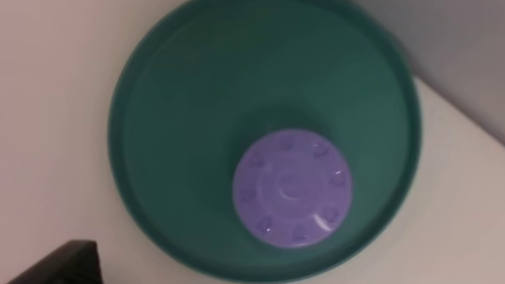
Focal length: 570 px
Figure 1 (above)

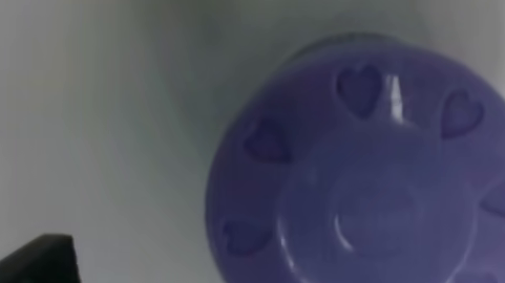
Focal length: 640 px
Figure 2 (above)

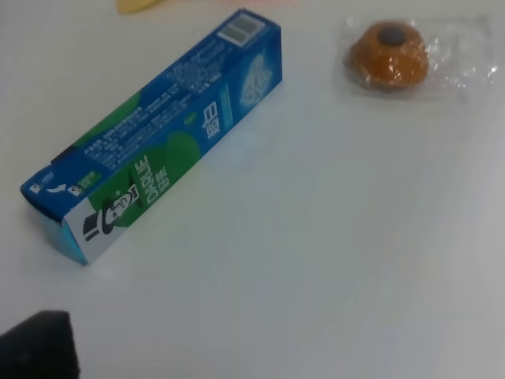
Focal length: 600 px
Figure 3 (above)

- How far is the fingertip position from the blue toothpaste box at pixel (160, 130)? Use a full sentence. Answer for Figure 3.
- The Euclidean distance from the gripper fingertips to the blue toothpaste box at pixel (160, 130) is 340 mm.
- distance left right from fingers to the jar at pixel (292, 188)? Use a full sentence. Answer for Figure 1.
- The left/right displacement of the jar at pixel (292, 188) relative to the tool tip is 2 mm to the left.
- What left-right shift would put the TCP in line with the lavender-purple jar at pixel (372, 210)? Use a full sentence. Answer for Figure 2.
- To line the gripper up with the lavender-purple jar at pixel (372, 210), it needs to move 6 mm to the right.
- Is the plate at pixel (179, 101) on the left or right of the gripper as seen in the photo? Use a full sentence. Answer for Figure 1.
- The plate at pixel (179, 101) lies to the gripper's left.
